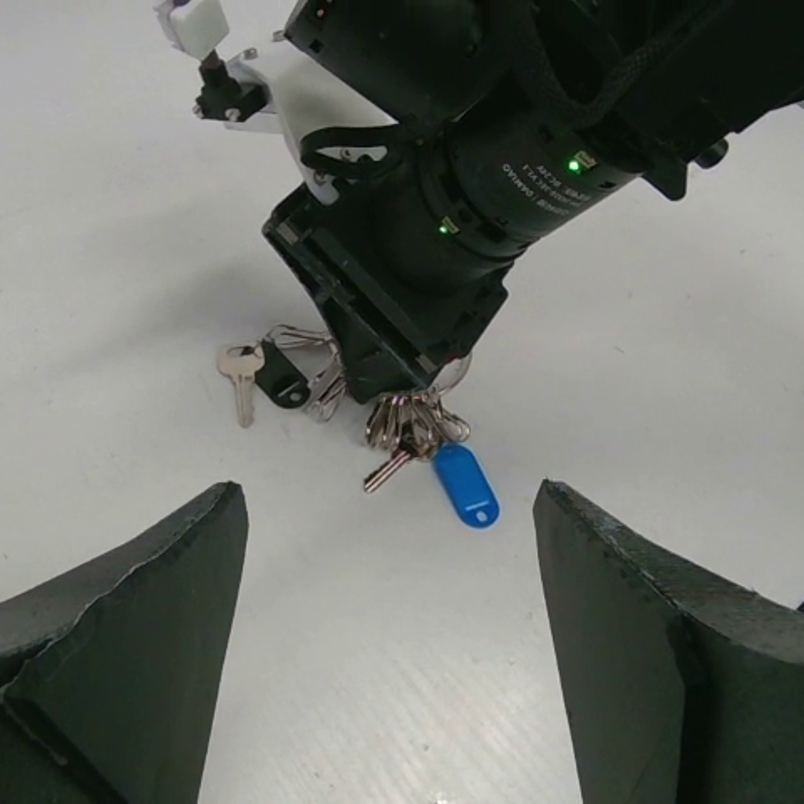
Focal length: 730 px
### would 20 centimeters of forward travel leave the gripper short of the blue key at [454, 461]
a: No
b: Yes
a: No

### Could you tell me how far to the left or right the blue key at [454, 461] is from the fingers?
a: left 3 centimeters
b: right 3 centimeters
b: right 3 centimeters

### How big is the gap between the gripper tips and the plain silver key at [243, 359]?
a: 49 centimeters
b: 14 centimeters
c: 91 centimeters
d: 27 centimeters
d: 27 centimeters

